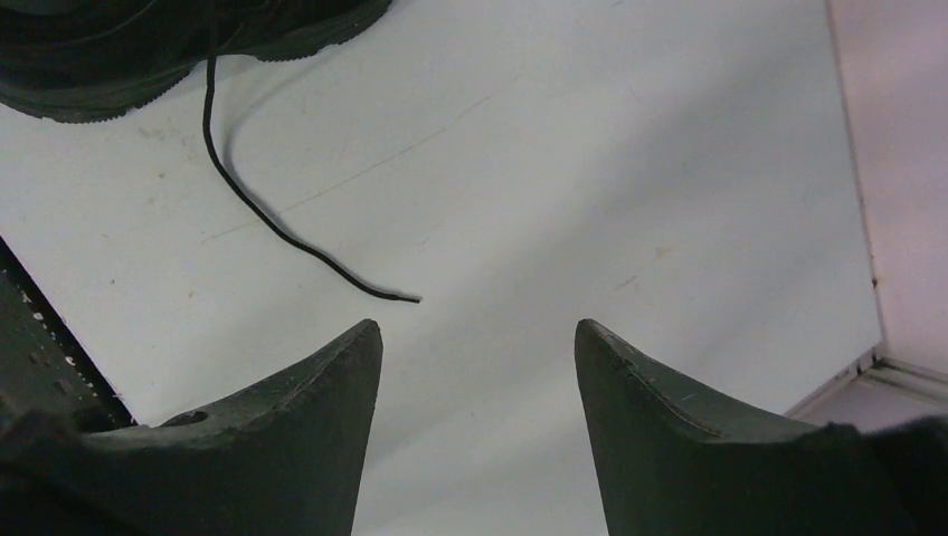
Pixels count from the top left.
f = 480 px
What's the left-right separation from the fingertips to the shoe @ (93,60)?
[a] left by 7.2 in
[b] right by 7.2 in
a

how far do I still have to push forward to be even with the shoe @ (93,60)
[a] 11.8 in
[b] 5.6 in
b

